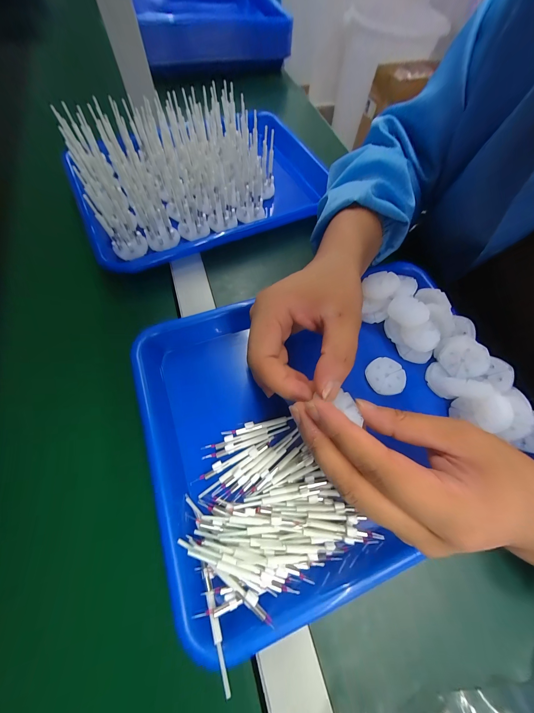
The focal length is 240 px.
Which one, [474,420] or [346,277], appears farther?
[474,420]

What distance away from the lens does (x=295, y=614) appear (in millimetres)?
159

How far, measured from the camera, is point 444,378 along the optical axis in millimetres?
248

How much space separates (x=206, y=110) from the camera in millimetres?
351

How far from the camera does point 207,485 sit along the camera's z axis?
20.4cm

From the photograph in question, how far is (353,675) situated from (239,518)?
130 millimetres

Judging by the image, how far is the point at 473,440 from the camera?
5.58 inches

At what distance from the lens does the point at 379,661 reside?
0.582 ft

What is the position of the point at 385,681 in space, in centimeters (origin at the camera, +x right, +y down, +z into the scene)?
(8.1, 22.4, 16.9)

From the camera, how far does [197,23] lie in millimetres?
459

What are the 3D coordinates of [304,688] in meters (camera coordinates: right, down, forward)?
(0.026, 0.233, 0.172)

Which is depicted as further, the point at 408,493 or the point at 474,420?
the point at 474,420

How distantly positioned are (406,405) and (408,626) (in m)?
0.179

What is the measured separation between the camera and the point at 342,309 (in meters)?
0.168

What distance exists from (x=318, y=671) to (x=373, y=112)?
1.964 metres

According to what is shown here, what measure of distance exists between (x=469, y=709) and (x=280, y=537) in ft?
0.519

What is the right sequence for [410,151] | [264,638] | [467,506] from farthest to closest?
[410,151] → [264,638] → [467,506]

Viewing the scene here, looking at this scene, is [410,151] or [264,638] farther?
[410,151]

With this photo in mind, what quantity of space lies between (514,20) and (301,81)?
180.5 centimetres

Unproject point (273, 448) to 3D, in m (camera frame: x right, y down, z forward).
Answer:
(0.006, 0.081, 0.216)

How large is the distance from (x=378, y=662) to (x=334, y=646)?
0.030 metres

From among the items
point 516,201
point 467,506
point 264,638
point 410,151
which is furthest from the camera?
point 410,151

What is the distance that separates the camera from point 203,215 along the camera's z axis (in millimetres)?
304
